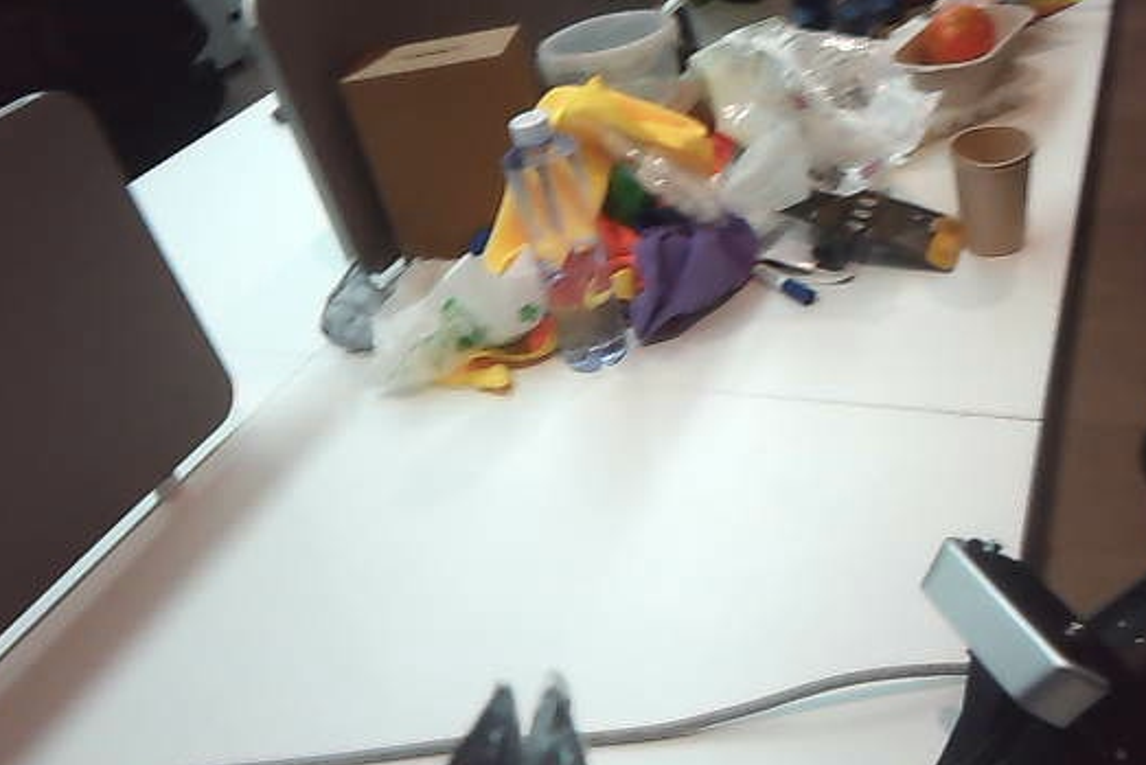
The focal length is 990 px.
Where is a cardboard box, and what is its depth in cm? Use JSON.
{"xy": [437, 134], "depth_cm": 99.4}
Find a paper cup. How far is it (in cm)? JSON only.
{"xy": [993, 185], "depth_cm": 87.6}
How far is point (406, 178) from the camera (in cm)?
103.3
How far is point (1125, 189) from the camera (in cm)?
249.8
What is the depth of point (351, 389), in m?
0.978
